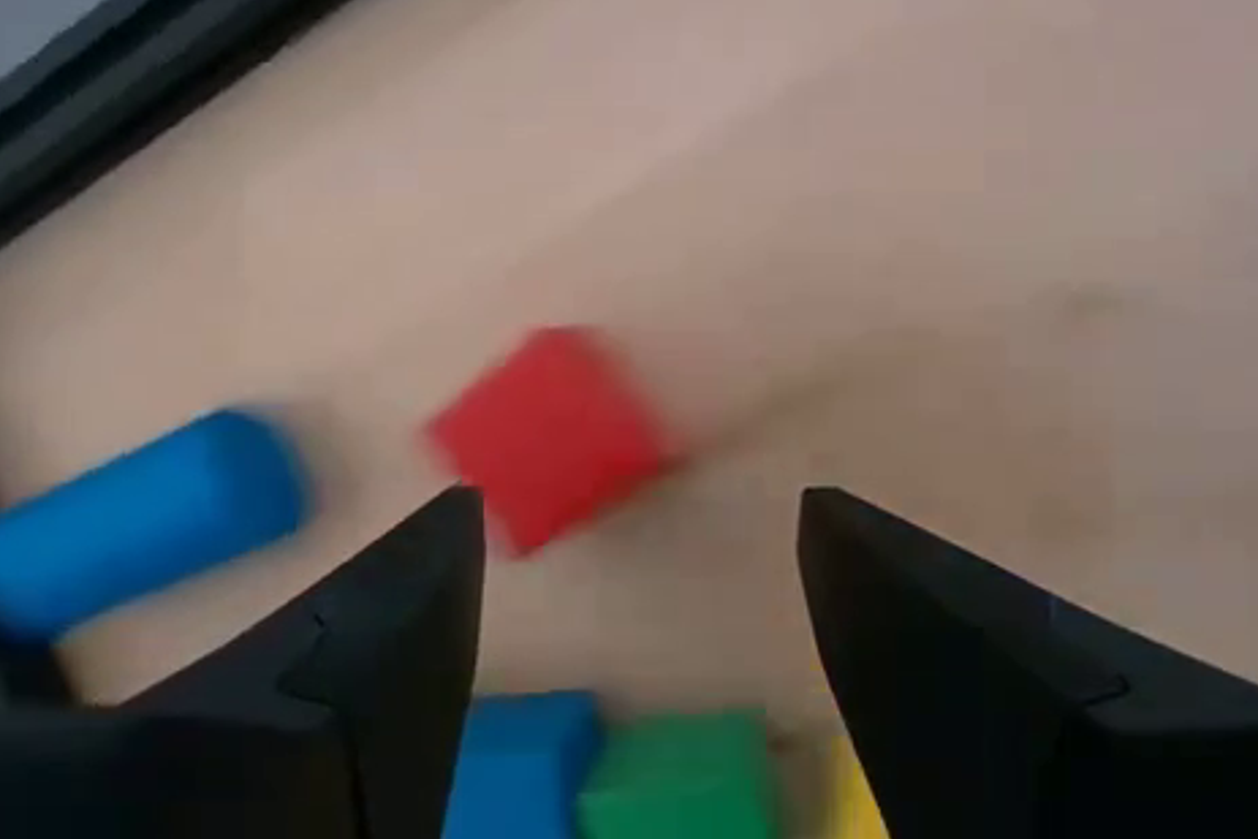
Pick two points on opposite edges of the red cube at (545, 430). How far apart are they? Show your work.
True span ~ 3.1 cm
Opposite edges: (494, 364), (606, 508)
Span in pixels = sqrt((606 - 494)**2 + (508 - 364)**2) = 182 px
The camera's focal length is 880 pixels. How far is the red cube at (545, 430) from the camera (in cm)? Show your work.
Depth = focal length * true span / span in pixels = 880 * 3.1 / 182 = 15.0 cm
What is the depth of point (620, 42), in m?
0.168
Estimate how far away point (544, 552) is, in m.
0.176
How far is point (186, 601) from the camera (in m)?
0.198
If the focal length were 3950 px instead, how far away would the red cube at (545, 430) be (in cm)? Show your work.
Depth = focal length * true span / span in pixels = 3950 * 3.1 / 182 = 67.3 cm
